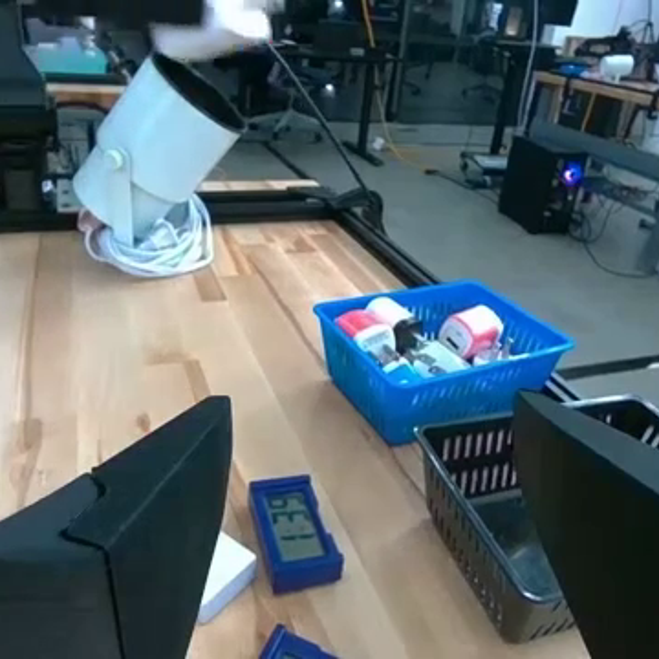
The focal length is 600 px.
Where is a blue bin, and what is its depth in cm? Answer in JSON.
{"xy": [464, 394], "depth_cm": 38.0}
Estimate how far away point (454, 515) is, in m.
0.289
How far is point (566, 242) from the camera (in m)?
3.441
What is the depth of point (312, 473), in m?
0.361
